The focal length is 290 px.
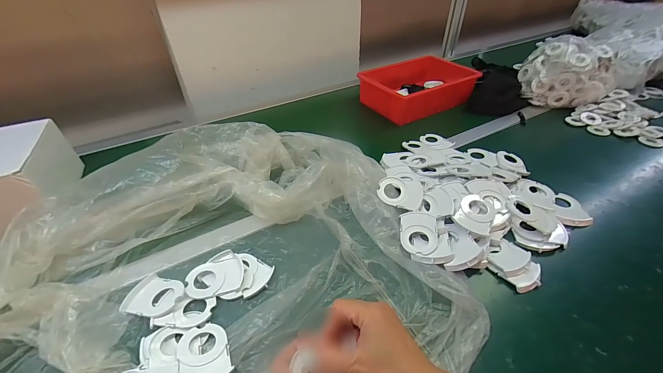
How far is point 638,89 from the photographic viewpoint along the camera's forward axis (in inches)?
28.74

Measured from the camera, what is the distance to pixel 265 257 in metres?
0.447

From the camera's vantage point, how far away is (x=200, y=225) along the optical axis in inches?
19.52

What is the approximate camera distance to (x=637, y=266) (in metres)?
0.419

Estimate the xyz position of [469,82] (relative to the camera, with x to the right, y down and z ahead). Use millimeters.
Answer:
(372, -281, 778)

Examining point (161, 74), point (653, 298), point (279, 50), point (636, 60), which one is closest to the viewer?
point (653, 298)

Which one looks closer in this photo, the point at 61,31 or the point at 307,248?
the point at 307,248

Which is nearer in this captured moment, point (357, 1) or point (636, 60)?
point (636, 60)

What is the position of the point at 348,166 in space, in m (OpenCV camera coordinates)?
(0.030, -0.034, 0.504)

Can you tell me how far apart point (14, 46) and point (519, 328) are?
182.9cm

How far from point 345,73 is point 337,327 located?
3.883ft

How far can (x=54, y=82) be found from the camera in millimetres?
1267

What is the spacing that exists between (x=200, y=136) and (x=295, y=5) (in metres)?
0.807

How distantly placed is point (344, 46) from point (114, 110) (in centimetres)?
120.1

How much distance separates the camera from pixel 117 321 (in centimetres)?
37.4

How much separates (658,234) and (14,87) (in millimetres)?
2050

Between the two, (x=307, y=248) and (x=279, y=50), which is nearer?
(x=307, y=248)

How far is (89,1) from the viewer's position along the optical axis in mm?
1169

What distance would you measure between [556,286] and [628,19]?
1165 millimetres

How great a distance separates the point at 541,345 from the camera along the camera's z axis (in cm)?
33.8

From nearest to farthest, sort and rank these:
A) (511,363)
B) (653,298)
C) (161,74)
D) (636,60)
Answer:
1. (511,363)
2. (653,298)
3. (636,60)
4. (161,74)

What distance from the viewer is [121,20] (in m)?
1.267

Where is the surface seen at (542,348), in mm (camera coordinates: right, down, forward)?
(245, 189, 335)
